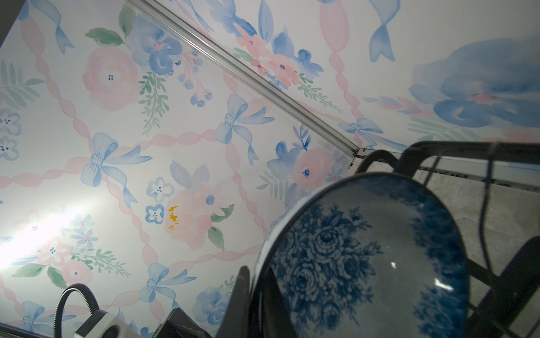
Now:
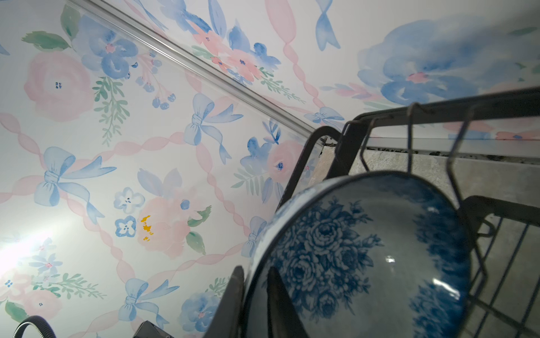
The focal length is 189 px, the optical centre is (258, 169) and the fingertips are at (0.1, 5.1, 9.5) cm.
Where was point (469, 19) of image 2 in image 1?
out of view
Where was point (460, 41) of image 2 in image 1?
out of view
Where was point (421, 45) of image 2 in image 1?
[494, 65]
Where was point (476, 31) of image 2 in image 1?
out of view
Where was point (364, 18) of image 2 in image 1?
[432, 32]
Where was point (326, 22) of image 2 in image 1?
[384, 34]
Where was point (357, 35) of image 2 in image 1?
[418, 49]
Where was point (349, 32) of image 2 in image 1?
[409, 45]
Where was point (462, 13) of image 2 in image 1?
out of view
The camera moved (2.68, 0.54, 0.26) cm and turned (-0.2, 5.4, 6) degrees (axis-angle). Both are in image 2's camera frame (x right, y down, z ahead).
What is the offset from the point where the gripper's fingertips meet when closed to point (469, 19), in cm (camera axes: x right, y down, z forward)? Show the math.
Match in image 1: out of view, so can't triangulate
Depth ≈ 16.0 cm
Right of the camera ≈ 17.9 cm
Down from the camera ≈ -11.8 cm
From the fingertips = (right, down, depth) - fingertips = (17.9, -11.8, 16.0) - (0.1, 5.1, 9.5) = (17.8, -16.9, 6.5) cm
Would closing now pinch that exact spot? no
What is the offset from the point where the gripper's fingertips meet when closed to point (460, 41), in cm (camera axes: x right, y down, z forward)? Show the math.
Match in image 1: out of view, so can't triangulate
Depth ≈ 17.9 cm
Right of the camera ≈ 19.2 cm
Down from the camera ≈ -11.2 cm
From the fingertips = (right, down, depth) - fingertips = (19.2, -11.2, 17.9) - (0.1, 5.1, 9.5) = (19.1, -16.3, 8.4) cm
Would closing now pinch that exact spot? no
